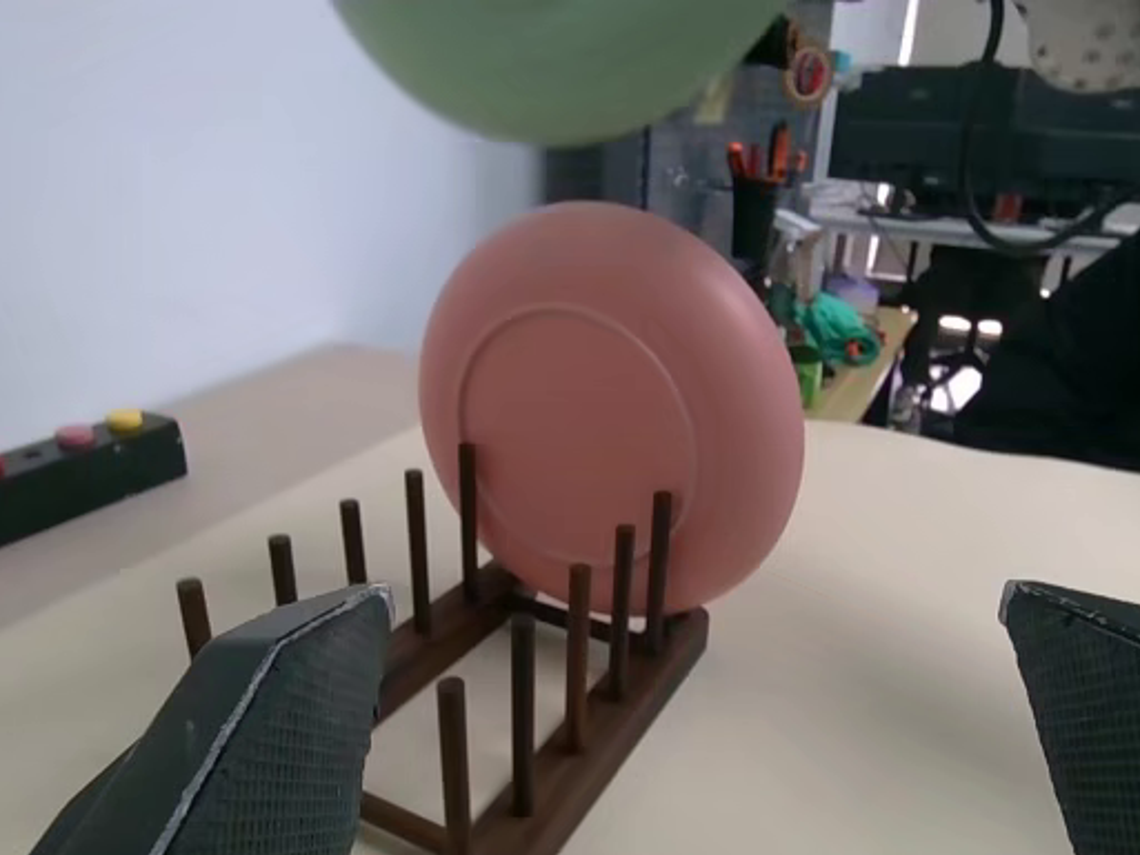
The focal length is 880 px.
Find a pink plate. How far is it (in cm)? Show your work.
Position in the image: (610, 365)
Endpoints: (487, 243), (740, 581)
Apparent size = √((740 - 487)² + (581 - 243)²) = 422 px
Real size ≈ 15.5 cm
Distance from the camera = focal length × real size / apparent size = 880 × 15.5 / 422 = 32.3 cm
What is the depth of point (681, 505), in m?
0.319
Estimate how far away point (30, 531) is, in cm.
48.4
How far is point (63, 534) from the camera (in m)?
0.487
